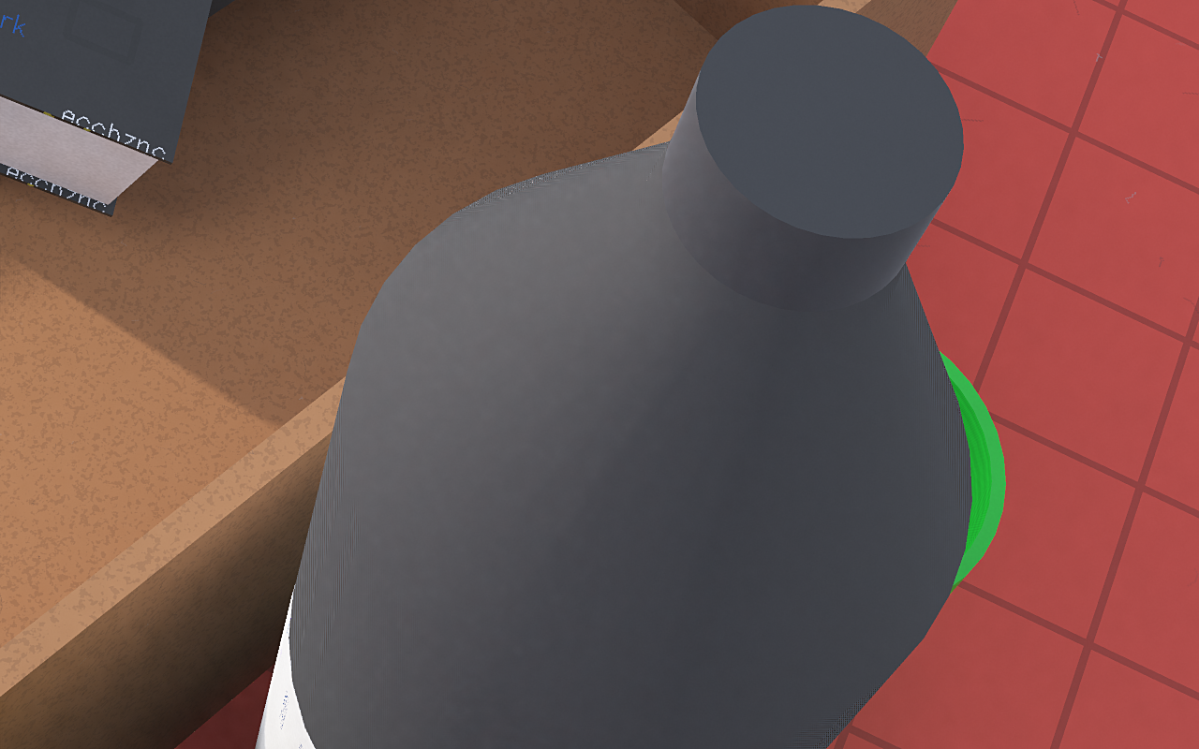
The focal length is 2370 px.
What's the range from the camera to the bottle at x=652, y=433?
[1] 76.3 centimeters
[2] 16.7 centimeters
[3] 27.7 centimeters
[4] 46.0 centimeters
-> [3]
Measure how far the spot at pixel x=730, y=660 and the bottle at x=652, y=433 are from each other.
[1] 3.5 centimeters
[2] 2.0 centimeters
[3] 6.2 centimeters
-> [1]
What depth does the camera see the spot at pixel x=176, y=233 at?
[1] 98.0 centimeters
[2] 58.5 centimeters
[3] 275.3 centimeters
[4] 164.3 centimeters
-> [2]
what's the real distance the spot at pixel x=458, y=741 to the spot at pixel x=176, y=233
[1] 29.0 centimeters
[2] 55.4 centimeters
-> [1]
camera to the spot at pixel x=587, y=243 longer than camera to the spot at pixel x=310, y=551?
[1] Yes
[2] No
-> [2]
